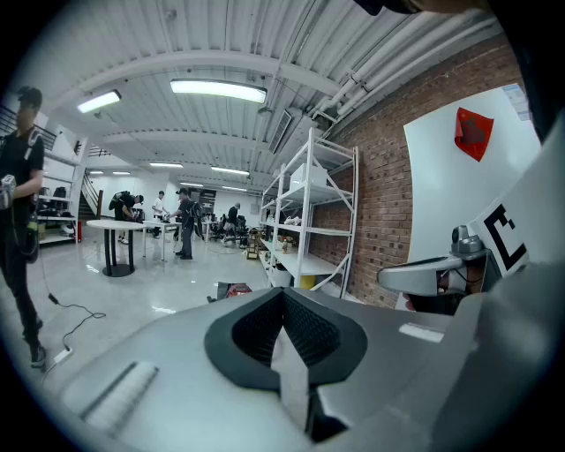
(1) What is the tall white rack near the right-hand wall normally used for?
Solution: It is normally used for storing things on its shelves.
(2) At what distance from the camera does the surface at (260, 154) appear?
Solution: Roughly 356 centimeters.
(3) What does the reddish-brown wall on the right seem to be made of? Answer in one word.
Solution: Brick
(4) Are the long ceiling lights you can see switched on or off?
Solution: Switched on
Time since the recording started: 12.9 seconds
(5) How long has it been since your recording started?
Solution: It has been 12.9 seconds since the recording started.
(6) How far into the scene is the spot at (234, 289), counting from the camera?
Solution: Close to 101 centimeters.
